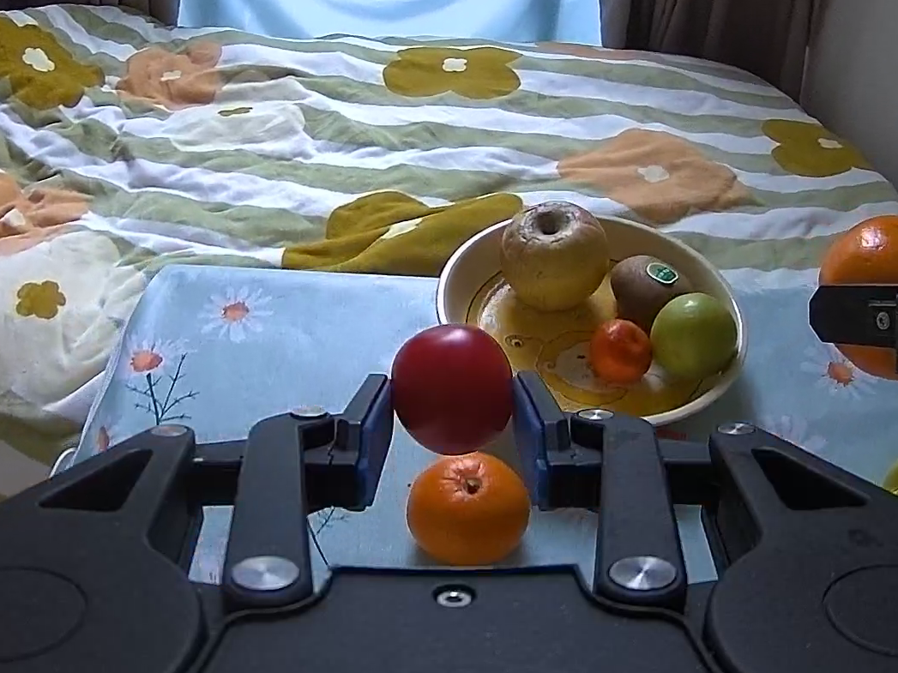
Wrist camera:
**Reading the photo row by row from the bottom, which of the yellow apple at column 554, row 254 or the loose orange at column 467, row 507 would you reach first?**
the loose orange

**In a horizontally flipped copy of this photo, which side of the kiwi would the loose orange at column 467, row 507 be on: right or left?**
right

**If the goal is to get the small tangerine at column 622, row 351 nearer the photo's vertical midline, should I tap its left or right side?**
right

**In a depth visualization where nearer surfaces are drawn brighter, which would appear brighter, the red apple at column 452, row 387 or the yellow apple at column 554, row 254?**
the red apple

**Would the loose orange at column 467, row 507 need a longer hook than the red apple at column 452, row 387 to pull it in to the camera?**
yes

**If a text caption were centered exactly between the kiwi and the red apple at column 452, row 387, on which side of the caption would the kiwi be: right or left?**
right

